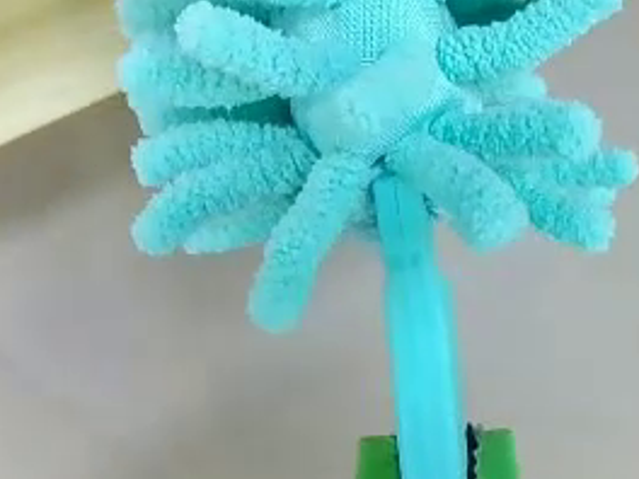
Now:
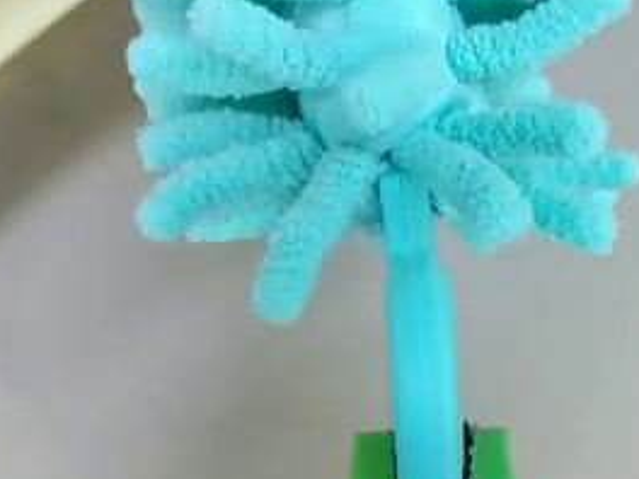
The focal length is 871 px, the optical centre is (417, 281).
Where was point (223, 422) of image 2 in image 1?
[378, 395]
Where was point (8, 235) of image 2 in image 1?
hidden
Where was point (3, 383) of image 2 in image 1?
[166, 301]
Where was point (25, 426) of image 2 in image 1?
[176, 350]
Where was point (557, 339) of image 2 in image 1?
out of view
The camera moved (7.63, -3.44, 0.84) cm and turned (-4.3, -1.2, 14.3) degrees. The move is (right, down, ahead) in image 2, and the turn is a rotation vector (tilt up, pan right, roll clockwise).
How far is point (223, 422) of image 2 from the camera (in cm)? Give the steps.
Same point in image 1: (378, 395)
Lens distortion: small
Without the rotation = (378, 395) rotated by (4.3, 1.2, -14.3) degrees = (417, 333)
Shift in x = 417 − 223 = 194 px
Pixels from centre = 417 − 417 = 0 px
Depth = (focal length × move right − pixels from centre × move ahead) / shift = (871 × 7.63 − 0 × 0.84) / 194 = (6645.73 − 0) / 194 = 6645.73 / 194 = 34.3 cm
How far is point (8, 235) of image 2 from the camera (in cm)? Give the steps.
Same point in image 1: hidden, so can't triangulate
Estimated depth ≈ 31.9 cm
